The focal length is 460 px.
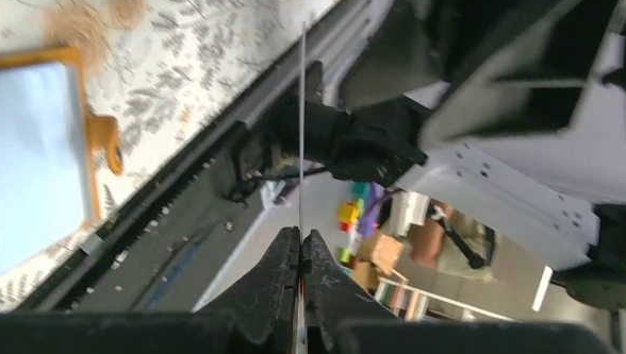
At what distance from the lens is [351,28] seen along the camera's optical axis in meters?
0.653

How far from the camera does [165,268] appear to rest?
1.192ft

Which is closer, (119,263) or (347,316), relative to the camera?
(347,316)

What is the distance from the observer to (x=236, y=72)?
1.298 feet

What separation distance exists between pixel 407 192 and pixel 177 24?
119.8cm

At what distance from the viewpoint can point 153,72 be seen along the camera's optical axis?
0.299 m

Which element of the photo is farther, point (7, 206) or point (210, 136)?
point (210, 136)

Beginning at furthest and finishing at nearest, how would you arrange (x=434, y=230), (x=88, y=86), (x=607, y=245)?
(x=434, y=230) → (x=607, y=245) → (x=88, y=86)

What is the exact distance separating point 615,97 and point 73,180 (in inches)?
27.14

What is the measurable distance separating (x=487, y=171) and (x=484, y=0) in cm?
25.6

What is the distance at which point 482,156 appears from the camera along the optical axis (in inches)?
17.66

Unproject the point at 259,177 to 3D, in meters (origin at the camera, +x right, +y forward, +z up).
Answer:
(-0.054, 0.462, 0.000)

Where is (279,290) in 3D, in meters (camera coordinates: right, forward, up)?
(-0.007, 0.090, -0.023)

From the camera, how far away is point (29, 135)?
0.688ft

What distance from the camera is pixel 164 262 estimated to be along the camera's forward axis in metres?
0.360

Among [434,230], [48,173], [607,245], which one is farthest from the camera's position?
[434,230]

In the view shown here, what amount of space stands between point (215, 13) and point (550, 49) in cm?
24.6

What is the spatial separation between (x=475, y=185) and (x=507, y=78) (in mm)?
266

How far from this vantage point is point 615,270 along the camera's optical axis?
0.420m

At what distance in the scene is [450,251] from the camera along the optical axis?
1672 millimetres

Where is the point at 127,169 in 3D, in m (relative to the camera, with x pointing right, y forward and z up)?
(-0.122, 0.298, 0.005)

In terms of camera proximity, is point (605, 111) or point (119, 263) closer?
point (119, 263)

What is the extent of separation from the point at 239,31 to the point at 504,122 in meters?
0.260
